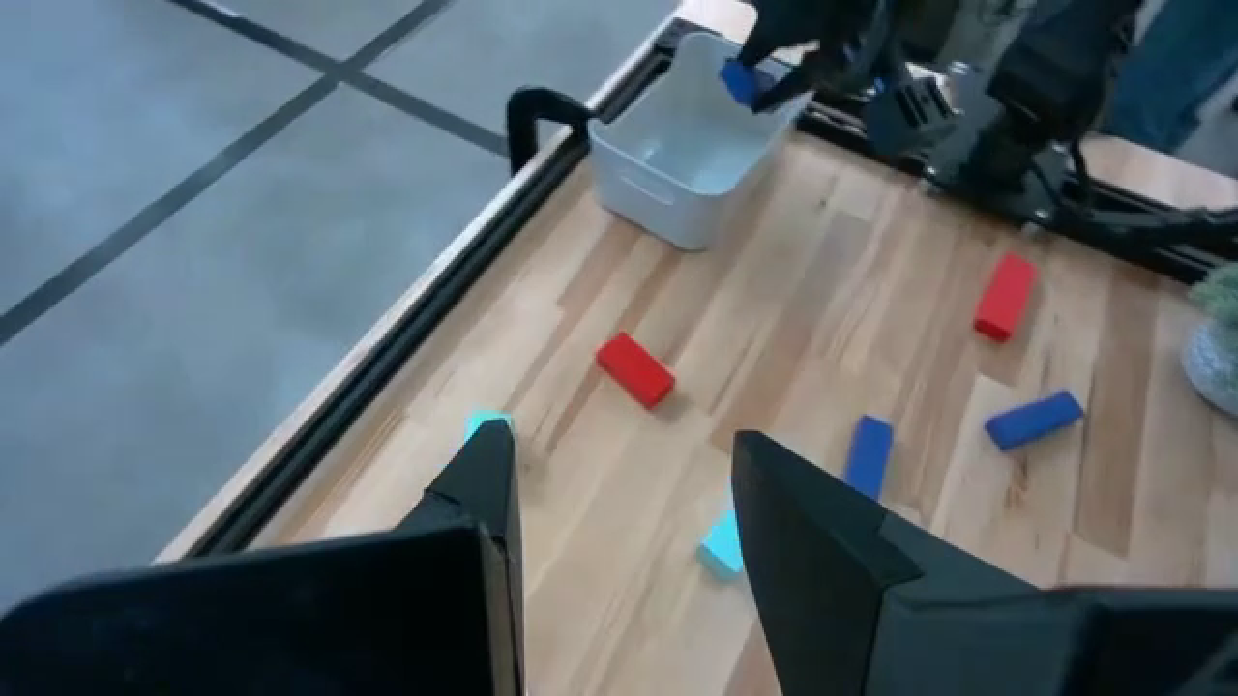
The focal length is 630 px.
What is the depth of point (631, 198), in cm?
55.1
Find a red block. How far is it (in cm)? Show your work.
Pixel: (625, 358)
Opposite edges: (606, 342), (664, 396)
Size in pixels = √((664 − 606)² + (396 − 342)²) = 79 px
Real size ≈ 6.3 cm
Distance from the camera = focal length × real size / size in pixels = 630 × 6.3 / 79 = 50.2 cm
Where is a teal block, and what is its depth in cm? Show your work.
Pixel: (720, 553)
Opposite edges: (715, 525), (723, 579)
Size in pixels = √((723 − 715)² + (579 − 525)²) = 55 px
Real size ≈ 3.6 cm
Distance from the camera = focal length × real size / size in pixels = 630 × 3.6 / 55 = 41.2 cm
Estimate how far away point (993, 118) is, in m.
0.607
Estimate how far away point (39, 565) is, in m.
1.188
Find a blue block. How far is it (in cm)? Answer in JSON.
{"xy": [1026, 424], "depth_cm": 47.9}
